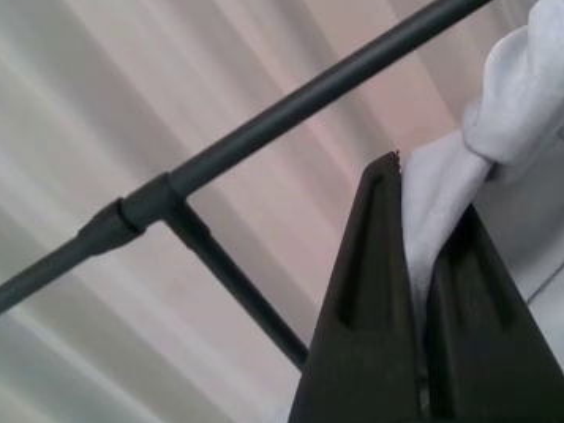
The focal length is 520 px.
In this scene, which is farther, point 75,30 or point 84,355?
point 84,355

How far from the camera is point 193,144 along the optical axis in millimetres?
1162

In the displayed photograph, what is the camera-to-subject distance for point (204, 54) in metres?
1.091

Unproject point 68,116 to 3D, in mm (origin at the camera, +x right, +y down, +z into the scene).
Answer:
(-422, -195, 1094)

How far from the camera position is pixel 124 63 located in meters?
1.091

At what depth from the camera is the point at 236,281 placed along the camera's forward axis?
482 mm

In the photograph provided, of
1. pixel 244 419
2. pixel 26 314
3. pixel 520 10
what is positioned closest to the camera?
pixel 520 10

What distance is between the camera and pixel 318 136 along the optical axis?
3.882 ft

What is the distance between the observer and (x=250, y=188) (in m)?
1.236

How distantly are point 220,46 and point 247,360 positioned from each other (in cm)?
83.2

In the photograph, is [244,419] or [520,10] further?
[244,419]

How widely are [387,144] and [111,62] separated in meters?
0.613

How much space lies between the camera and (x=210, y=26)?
1067 mm

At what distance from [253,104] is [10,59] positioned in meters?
0.472

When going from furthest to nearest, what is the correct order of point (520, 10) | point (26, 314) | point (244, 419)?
point (244, 419) → point (26, 314) → point (520, 10)

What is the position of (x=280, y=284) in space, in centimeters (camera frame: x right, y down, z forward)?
(0.4, 18.8, 133.9)

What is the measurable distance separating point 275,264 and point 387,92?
51.6 centimetres

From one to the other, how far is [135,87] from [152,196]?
75.0cm

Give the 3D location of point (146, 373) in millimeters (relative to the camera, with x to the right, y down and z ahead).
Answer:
(-340, 417, 1406)

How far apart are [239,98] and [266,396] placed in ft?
2.818

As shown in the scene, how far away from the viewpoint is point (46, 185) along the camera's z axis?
1170 millimetres

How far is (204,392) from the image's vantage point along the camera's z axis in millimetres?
1483
